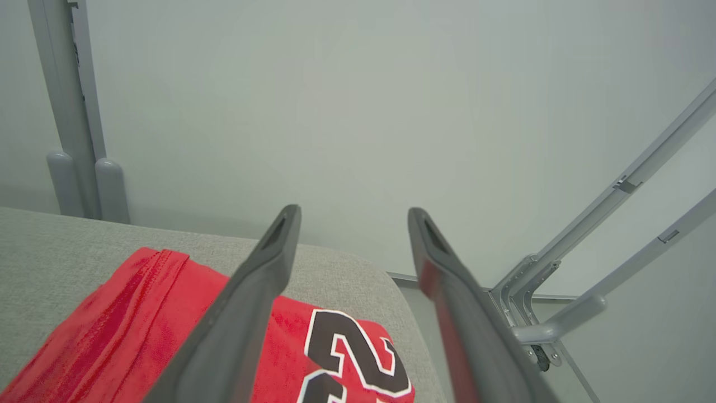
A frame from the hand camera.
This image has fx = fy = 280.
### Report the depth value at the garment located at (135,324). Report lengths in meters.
0.147

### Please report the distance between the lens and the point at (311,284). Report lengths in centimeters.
25.9

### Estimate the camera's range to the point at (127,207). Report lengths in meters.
0.504

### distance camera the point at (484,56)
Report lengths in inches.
16.4

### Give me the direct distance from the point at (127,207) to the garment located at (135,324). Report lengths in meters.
0.475

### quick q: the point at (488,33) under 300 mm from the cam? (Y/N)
N

